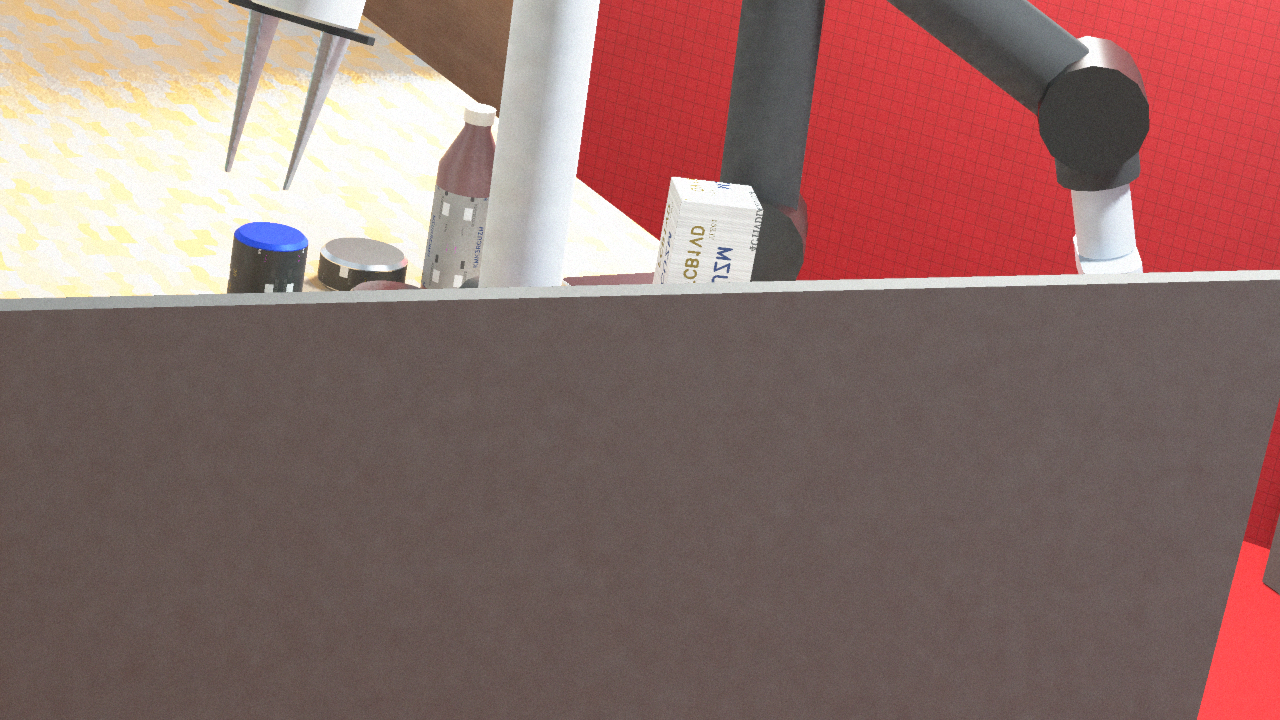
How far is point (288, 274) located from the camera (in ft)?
8.887

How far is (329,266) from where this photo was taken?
295.3 centimetres

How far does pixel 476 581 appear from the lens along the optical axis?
2.136 metres

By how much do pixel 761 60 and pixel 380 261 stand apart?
43.9 centimetres

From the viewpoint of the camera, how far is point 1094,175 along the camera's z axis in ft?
9.096

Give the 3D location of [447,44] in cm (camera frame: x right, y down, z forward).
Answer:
(-24.7, -40.5, 395.0)

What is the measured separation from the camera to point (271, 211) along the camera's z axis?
315.0cm

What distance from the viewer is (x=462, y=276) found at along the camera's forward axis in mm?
2953

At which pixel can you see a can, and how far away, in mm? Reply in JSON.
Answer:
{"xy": [359, 263], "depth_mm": 2944}

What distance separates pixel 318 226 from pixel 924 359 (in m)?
1.042

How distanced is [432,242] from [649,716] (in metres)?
0.817

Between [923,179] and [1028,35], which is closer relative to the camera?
[1028,35]

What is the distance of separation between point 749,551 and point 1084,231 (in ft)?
2.326

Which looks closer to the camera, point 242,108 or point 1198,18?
point 242,108

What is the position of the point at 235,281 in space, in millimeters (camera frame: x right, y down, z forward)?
(-357, -69, 2715)

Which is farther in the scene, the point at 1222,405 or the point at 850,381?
the point at 1222,405

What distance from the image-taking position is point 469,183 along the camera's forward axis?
2.919 m

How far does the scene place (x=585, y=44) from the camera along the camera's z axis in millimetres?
2520
